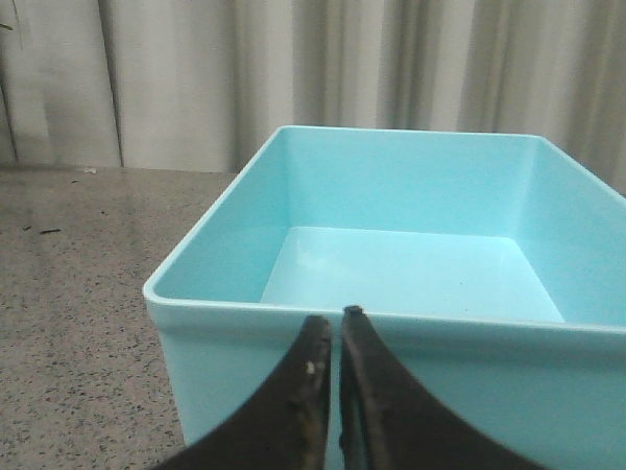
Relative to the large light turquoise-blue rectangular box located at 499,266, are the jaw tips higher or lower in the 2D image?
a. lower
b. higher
a.
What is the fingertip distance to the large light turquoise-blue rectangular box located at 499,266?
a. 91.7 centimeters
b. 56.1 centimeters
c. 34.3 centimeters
c.
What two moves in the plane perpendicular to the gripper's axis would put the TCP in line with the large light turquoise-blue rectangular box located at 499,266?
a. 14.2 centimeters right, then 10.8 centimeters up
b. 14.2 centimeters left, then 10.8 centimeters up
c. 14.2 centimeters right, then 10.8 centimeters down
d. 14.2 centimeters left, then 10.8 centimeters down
c.
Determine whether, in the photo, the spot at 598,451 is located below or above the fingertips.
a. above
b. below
b.
